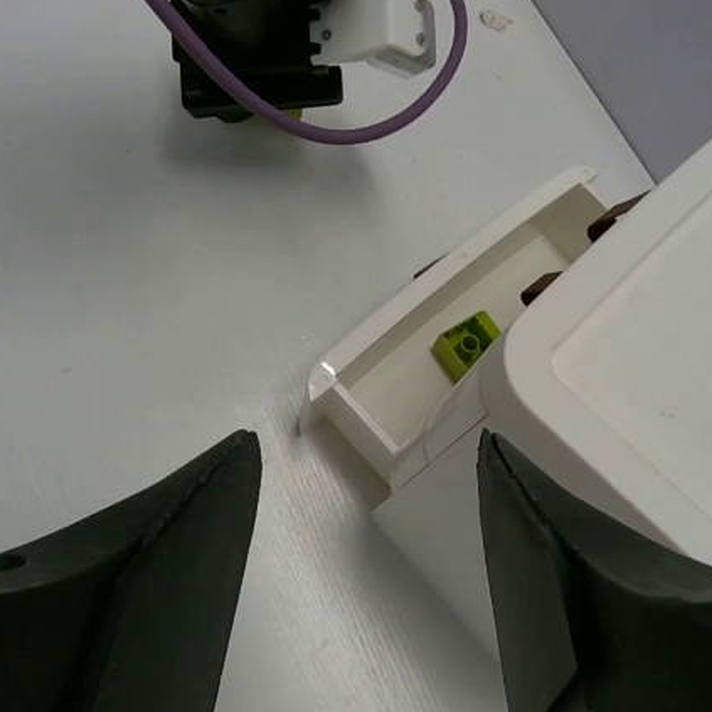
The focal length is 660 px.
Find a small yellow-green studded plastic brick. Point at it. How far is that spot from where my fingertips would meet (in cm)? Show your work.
Where the fingertips would meet: pixel (368, 448), depth ≈ 14.9 cm
Small yellow-green studded plastic brick: pixel (456, 349), depth ≈ 45.4 cm
Ahead = object depth - fingertip depth = 45.4 - 14.9 = 30.5 cm
Right of the fingertips ≈ 4.8 cm
Down from the fingertips ≈ -3.4 cm
Total distance = sqrt(ahead^2 + right^2 + down^2) = sqrt(30.5^2 + 4.8^2 + (-3.4)^2) = 31.1 cm
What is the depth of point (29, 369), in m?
0.413
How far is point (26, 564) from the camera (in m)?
0.074
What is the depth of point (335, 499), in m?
0.425
